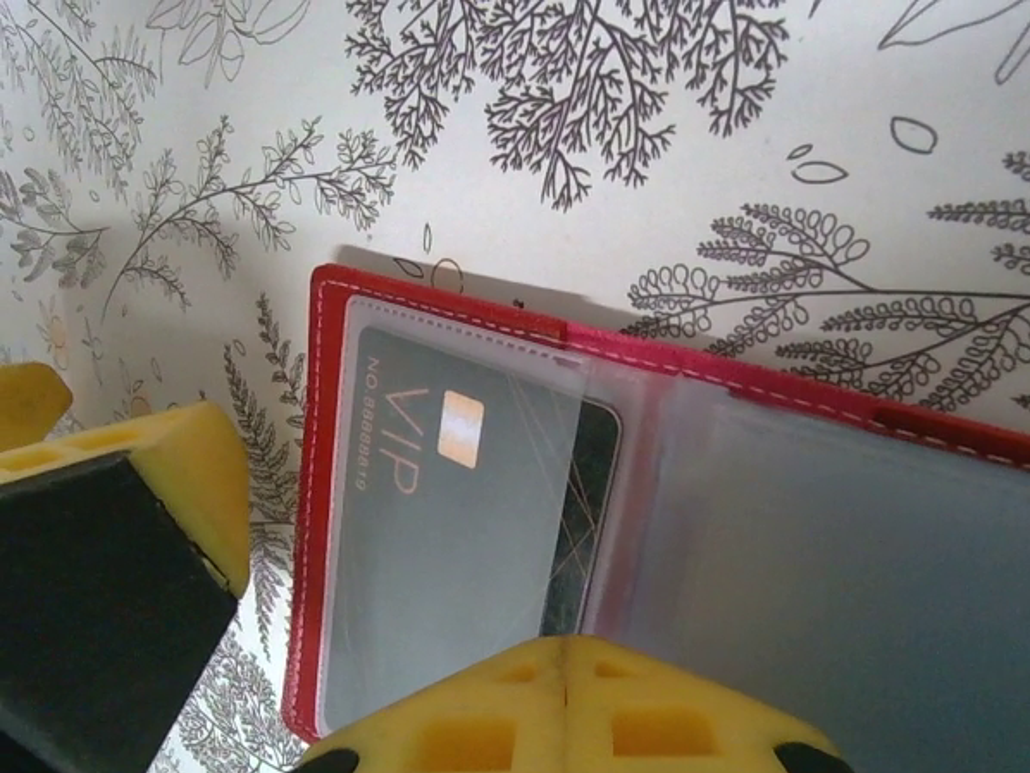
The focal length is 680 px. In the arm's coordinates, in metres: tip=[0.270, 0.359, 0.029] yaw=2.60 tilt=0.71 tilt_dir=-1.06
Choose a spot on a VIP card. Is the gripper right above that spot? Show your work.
VIP card: at (448, 517)
Where the gripper would land: (606, 640)
Error right in the picture ≈ -0.031 m
Error up in the picture ≈ 0.015 m
Picture right, in the arm's axes = (cos(yaw), sin(yaw)) = (cos(2.60), sin(2.60)) = (-0.857, 0.516)
Picture up, in the arm's axes = (-sin(yaw), cos(yaw)) = (-0.516, -0.857)
Move = error right × picture right + error up × picture up = -0.031 × (-0.857, 0.516) + 0.015 × (-0.516, -0.857) = (0.019, -0.029) m
Goal = tip + move = (0.270, 0.359) + (0.019, -0.029) = (0.289, 0.330) m
Length of the move = √(0.019² + (-0.029)²) = 0.035 m
Lined up (within 0.02 m)? 0.035 ≥ 0.02, so no
